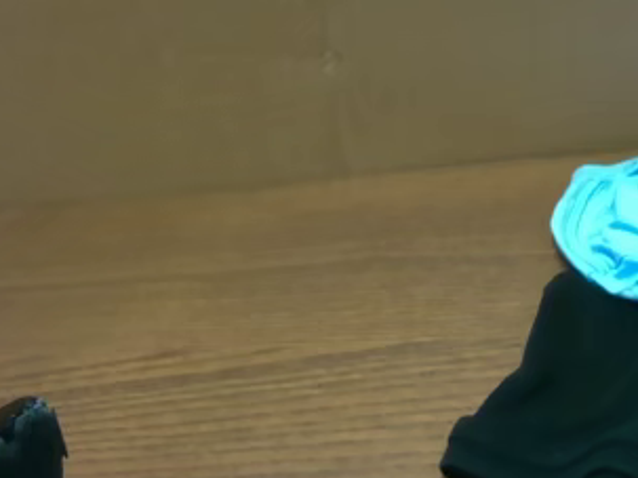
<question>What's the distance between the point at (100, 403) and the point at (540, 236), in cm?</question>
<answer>31.4</answer>
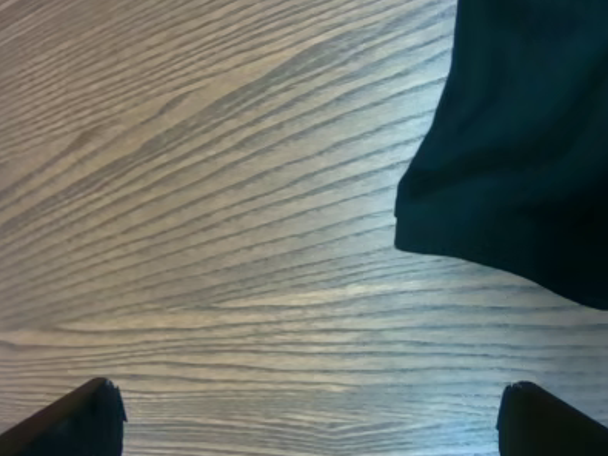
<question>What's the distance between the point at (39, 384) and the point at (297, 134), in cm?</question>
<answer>27.8</answer>
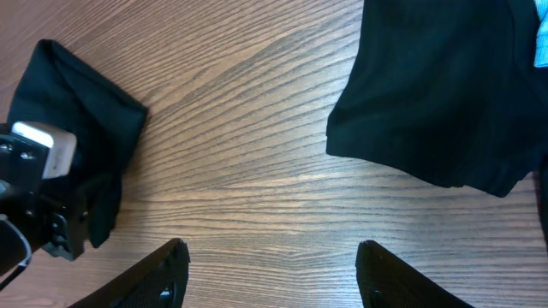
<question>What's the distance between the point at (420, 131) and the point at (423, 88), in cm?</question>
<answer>3.0</answer>
